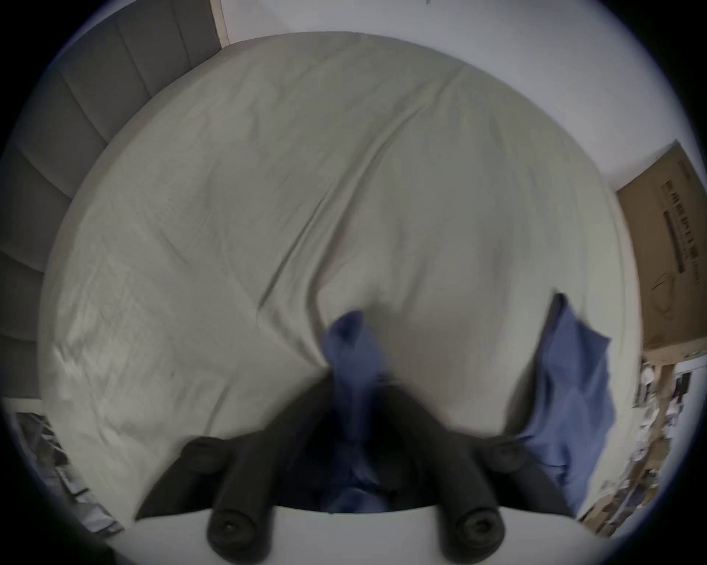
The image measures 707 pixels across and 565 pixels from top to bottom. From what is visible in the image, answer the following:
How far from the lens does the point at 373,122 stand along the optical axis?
0.503 feet

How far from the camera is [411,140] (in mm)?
154

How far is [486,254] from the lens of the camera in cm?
13.5

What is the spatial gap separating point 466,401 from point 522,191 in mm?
219

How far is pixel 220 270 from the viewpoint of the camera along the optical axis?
0.348 ft

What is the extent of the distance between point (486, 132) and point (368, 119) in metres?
0.169

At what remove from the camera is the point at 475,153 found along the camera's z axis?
16.7 cm

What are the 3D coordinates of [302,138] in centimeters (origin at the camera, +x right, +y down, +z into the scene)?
(-4.1, -11.6, 13.8)

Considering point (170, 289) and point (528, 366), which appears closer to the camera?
point (170, 289)

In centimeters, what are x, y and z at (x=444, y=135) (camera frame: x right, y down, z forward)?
(9.2, -15.1, 16.6)

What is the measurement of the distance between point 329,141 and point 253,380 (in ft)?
0.567

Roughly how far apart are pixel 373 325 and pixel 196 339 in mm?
102

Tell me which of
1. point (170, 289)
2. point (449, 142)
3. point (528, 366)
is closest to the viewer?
point (170, 289)

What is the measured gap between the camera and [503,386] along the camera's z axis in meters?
0.113

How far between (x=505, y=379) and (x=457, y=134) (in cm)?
23.7

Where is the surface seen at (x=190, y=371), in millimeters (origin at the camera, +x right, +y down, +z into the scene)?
(-94, 51, 90)

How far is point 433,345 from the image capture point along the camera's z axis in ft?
0.372

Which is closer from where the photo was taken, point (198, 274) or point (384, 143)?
point (198, 274)

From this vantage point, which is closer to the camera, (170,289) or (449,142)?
(170,289)

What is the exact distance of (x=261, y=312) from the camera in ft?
0.343

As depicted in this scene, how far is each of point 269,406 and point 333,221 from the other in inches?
4.39

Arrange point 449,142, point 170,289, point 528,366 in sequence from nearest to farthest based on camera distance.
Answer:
point 170,289 → point 528,366 → point 449,142

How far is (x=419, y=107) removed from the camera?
0.175m
